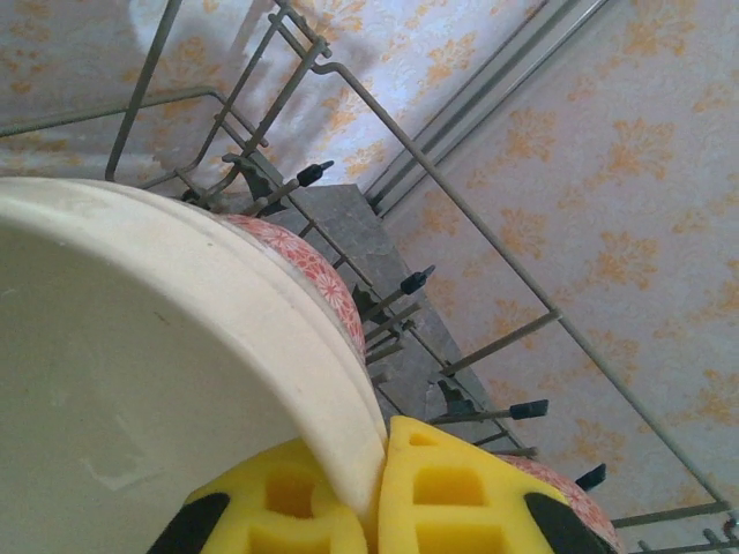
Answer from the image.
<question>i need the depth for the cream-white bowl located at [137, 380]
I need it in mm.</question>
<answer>around 104 mm</answer>
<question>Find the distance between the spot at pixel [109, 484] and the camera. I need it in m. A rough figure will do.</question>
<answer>around 0.11 m</answer>
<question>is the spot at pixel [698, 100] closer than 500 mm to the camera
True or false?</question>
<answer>true</answer>
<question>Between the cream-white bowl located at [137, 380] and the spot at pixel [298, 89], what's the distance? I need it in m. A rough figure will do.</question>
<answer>around 0.25 m</answer>
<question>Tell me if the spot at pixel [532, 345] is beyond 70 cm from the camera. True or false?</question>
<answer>false</answer>
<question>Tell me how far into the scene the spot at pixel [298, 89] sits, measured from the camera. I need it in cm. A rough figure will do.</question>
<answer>around 31 cm</answer>
